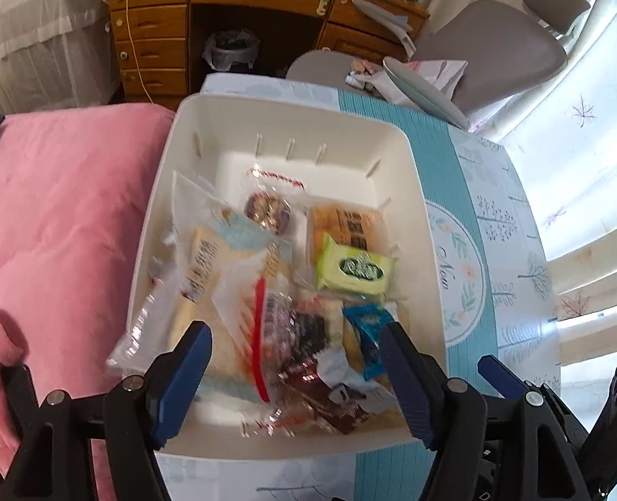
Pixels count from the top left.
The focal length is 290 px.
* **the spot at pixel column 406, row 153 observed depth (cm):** 29.1
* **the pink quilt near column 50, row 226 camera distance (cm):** 34.2
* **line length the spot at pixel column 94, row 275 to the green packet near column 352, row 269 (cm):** 37.2
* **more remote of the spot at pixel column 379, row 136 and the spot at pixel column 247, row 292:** spot at pixel column 379, row 136
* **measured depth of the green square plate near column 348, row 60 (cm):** Not in frame.
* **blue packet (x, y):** column 366, row 333
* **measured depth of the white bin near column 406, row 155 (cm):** 29.1
